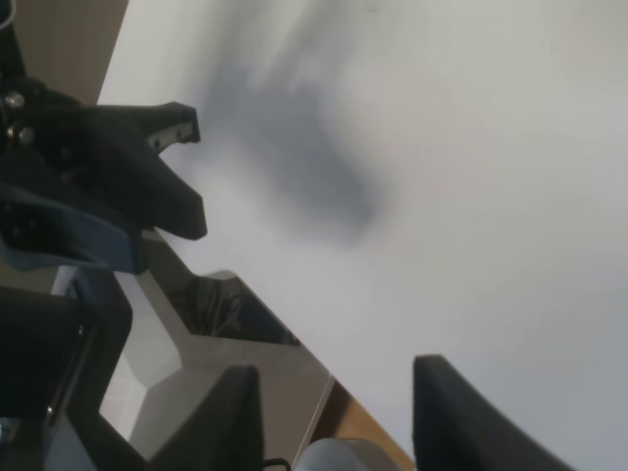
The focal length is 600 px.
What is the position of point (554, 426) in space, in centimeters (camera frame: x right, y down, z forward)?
(7.5, 5.9, 18.9)

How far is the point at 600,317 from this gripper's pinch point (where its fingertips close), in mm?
106

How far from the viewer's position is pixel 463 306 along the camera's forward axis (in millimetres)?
224

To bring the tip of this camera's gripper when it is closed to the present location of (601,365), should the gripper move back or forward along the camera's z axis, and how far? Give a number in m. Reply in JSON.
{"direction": "forward", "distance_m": 0.061}

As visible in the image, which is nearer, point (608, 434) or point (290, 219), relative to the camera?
point (608, 434)

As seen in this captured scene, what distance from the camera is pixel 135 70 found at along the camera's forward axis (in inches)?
22.23

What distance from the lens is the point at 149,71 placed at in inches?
21.16

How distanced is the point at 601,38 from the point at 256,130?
0.709 ft

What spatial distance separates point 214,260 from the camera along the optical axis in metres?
0.38

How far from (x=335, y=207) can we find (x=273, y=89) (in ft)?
0.35

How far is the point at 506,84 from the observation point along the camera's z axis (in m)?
0.23

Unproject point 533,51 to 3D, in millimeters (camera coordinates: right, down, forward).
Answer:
(79, -68, 221)

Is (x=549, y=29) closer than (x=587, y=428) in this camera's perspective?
No

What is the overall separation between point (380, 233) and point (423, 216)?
0.03m

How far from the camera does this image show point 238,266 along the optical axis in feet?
1.18

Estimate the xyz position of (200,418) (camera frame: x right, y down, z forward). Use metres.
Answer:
(-0.018, 0.028, 0.094)

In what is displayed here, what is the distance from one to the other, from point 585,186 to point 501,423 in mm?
129

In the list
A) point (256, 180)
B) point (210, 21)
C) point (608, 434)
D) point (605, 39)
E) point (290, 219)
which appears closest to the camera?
point (608, 434)

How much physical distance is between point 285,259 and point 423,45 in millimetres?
129

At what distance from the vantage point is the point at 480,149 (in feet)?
0.76

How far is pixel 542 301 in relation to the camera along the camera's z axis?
200 millimetres

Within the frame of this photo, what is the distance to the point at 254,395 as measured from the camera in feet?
0.34

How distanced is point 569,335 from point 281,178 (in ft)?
0.63

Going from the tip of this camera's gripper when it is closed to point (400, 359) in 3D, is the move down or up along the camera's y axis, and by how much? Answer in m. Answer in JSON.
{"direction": "down", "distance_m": 0.021}

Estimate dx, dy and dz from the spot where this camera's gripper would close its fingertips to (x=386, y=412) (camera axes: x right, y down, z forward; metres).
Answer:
(0.026, 0.043, 0.128)

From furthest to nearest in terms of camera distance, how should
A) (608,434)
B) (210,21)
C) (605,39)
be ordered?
(210,21)
(605,39)
(608,434)

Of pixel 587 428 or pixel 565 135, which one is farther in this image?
pixel 565 135
